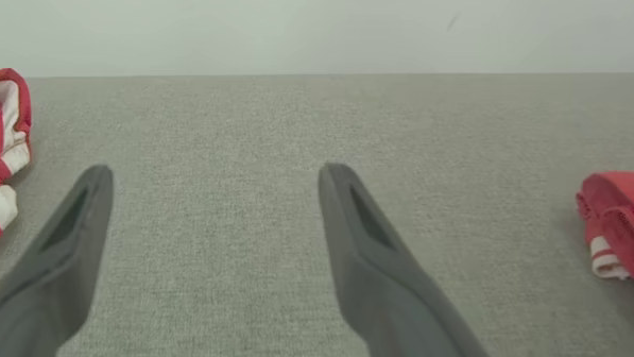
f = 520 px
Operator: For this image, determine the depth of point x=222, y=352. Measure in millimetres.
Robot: 199 millimetres
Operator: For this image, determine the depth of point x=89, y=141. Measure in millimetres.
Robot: 310 millimetres
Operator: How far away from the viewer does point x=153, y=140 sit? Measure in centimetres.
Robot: 31.4 centimetres
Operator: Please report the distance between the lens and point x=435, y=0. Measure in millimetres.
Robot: 587 millimetres
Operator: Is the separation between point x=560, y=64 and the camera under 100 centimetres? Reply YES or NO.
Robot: YES
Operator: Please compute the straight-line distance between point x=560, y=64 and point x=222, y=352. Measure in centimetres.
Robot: 58.9 centimetres
